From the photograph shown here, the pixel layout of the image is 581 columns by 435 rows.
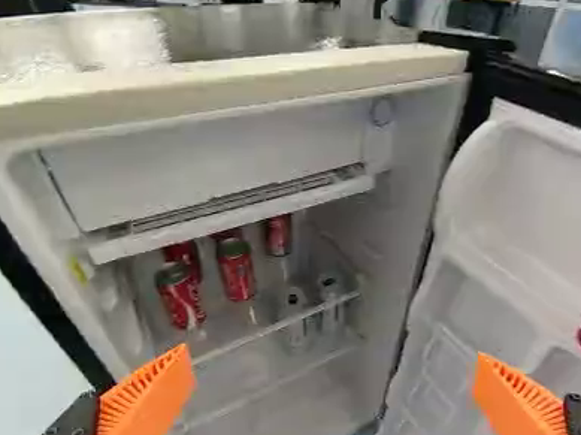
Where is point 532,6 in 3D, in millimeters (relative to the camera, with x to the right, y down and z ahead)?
(1913, -1653, 2881)

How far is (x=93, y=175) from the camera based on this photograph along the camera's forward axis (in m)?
0.356

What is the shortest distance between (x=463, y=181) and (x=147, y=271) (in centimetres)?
55.2

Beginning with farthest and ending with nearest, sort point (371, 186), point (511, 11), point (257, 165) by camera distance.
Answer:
point (511, 11), point (371, 186), point (257, 165)

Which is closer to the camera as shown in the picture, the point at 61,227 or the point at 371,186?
the point at 61,227

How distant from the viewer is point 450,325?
42.3cm

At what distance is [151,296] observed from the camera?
0.647 m

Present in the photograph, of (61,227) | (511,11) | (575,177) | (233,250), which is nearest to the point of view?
(575,177)

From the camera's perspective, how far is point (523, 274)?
1.098 ft

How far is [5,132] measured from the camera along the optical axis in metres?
0.246

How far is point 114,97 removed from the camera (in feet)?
0.857

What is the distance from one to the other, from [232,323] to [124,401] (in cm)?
56.1

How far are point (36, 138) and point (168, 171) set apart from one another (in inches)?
5.31

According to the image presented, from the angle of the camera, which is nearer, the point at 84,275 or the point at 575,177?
the point at 575,177

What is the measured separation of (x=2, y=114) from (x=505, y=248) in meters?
0.430

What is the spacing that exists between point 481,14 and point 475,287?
3.110m

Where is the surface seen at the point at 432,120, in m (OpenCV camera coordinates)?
(0.169, -0.113, 0.428)

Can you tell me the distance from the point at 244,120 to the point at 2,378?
1024 mm

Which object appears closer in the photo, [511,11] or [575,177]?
[575,177]

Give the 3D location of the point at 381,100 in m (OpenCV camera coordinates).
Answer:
(0.114, -0.141, 0.460)

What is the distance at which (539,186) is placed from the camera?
12.85 inches

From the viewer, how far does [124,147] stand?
356 millimetres

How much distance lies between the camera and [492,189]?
36.2cm
